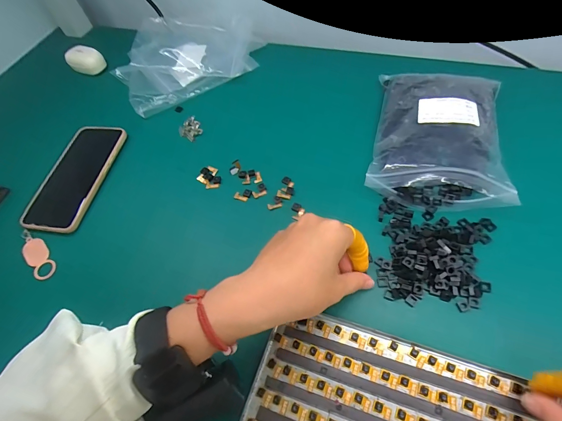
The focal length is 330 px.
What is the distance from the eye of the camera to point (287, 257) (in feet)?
0.81

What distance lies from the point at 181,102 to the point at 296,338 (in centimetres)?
36.9

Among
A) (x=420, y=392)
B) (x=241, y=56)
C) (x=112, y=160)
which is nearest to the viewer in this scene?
(x=420, y=392)

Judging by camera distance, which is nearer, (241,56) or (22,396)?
(22,396)

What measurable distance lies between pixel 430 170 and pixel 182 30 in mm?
485

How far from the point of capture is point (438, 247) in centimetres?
30.9

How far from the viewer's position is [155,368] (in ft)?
0.69

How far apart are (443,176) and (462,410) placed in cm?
19.2

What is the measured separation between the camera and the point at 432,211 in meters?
0.33

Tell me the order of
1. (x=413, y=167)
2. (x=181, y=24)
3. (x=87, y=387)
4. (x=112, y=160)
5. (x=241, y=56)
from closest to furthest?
1. (x=87, y=387)
2. (x=413, y=167)
3. (x=112, y=160)
4. (x=241, y=56)
5. (x=181, y=24)

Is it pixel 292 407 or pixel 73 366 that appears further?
pixel 292 407

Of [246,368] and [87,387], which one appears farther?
[246,368]

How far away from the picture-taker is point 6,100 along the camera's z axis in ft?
1.63

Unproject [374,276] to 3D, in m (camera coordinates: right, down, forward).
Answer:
(0.090, 0.063, 0.315)

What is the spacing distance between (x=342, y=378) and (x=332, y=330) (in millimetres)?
39

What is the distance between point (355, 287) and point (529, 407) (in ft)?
0.45

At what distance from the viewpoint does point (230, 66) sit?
1.640 ft

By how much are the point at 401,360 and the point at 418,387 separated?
0.02 metres

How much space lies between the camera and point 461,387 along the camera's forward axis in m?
0.26

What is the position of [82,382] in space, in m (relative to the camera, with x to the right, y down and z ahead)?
(-0.124, 0.108, 0.204)

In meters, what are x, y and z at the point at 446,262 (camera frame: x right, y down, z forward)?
(0.154, 0.049, 0.303)

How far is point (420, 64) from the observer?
1.696 ft

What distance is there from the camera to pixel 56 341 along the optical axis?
0.22 metres
